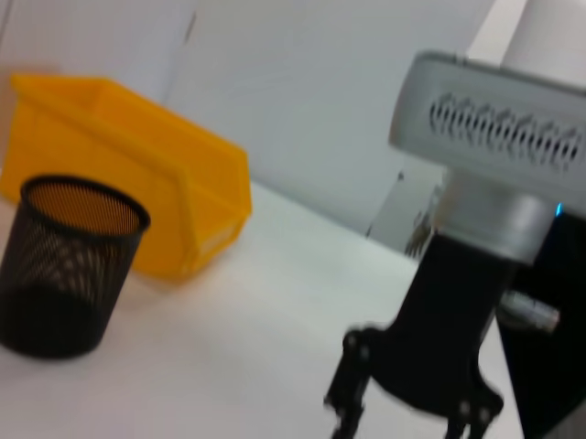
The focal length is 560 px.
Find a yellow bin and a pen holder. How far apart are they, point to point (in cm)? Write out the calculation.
Yellow bin: pixel (138, 174), depth ≈ 47.8 cm
Pen holder: pixel (64, 266), depth ≈ 34.7 cm
Gap across the image ≈ 6.9 cm
Depth gap = 47.8 - 34.7 = 13.1 cm
Total distance = √(gap across the image² + depth gap²) = √(6.9² + 13.1²) = 14.8 cm
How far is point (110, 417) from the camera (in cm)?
35.2
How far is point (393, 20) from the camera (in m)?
0.82
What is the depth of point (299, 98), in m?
0.88
